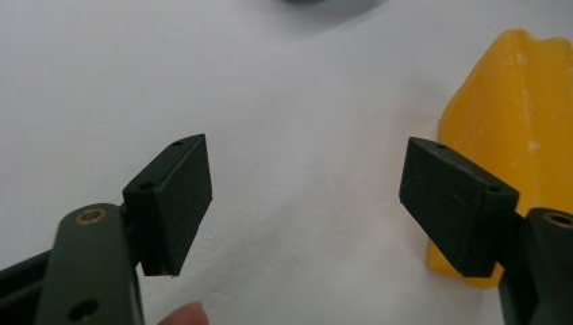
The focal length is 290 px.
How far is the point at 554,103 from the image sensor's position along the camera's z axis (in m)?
0.116

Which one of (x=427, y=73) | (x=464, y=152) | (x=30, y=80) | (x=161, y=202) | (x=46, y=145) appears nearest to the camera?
(x=161, y=202)

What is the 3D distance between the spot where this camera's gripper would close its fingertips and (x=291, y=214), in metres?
0.053

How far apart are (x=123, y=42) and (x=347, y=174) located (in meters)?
0.185

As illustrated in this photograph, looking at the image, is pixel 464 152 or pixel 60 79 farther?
pixel 60 79

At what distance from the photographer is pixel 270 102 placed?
192mm

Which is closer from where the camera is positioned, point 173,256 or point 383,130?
point 173,256

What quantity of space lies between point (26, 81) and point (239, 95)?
13.4cm

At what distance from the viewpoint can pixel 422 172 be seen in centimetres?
9.6

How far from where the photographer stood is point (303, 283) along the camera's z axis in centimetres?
13.3

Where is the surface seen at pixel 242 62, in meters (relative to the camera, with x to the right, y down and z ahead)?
(-0.032, -0.071, 0.210)

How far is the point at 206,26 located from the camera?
230 mm

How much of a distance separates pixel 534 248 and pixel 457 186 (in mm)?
23

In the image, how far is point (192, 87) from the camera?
0.193 m

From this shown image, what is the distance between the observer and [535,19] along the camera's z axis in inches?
10.63

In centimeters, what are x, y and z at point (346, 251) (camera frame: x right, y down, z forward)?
(2.9, 4.3, 14.3)

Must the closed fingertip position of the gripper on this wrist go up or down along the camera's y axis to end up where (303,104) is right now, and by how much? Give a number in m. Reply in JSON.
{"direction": "up", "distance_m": 0.033}

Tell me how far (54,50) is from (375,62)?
8.98 inches

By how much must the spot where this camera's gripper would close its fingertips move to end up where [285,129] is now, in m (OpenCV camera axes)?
(-0.005, -0.016, 0.073)

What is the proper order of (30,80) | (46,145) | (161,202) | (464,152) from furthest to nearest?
(30,80)
(46,145)
(464,152)
(161,202)

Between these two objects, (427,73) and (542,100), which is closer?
(542,100)

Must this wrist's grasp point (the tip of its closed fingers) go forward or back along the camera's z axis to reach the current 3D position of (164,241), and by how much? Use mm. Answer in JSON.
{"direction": "back", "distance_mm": 33}

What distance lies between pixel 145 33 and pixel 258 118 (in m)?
0.119

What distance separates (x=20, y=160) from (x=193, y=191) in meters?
0.128

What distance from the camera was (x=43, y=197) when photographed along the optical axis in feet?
0.474

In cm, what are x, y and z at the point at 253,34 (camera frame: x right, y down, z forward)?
(-2.6, -10.0, 22.8)

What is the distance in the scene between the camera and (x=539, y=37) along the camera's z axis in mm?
256
